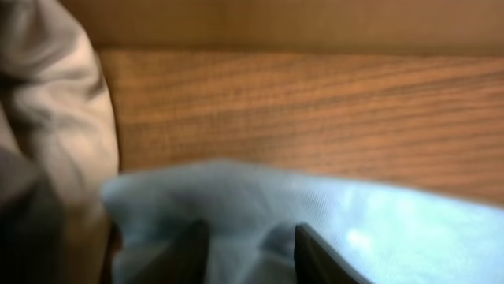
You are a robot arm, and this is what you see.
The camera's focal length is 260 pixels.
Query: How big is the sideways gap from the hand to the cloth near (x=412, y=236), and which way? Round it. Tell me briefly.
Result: About 7 centimetres to the right.
